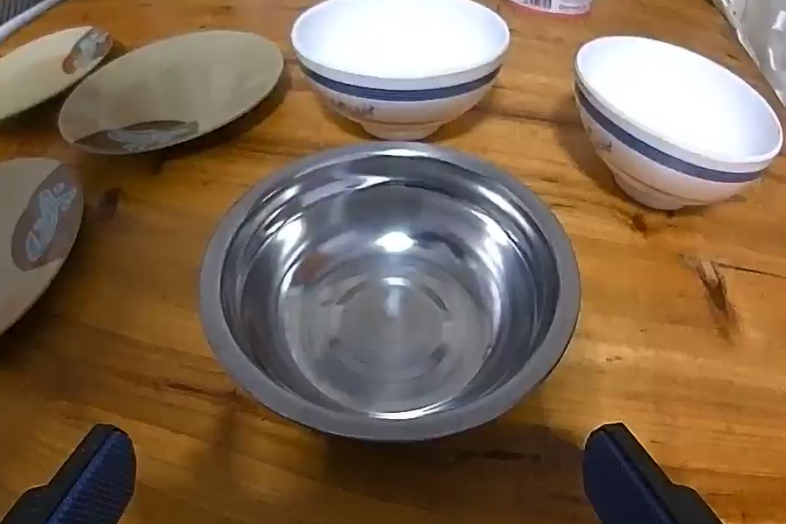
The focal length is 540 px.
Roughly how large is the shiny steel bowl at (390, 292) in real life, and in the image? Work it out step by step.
Real span ~ 12.7 cm
Edges: (198, 292), (580, 292)
Span in pixels = 580 - 198 = 382 px
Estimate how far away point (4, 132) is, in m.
0.334
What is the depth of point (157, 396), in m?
0.194
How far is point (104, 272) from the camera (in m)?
0.237
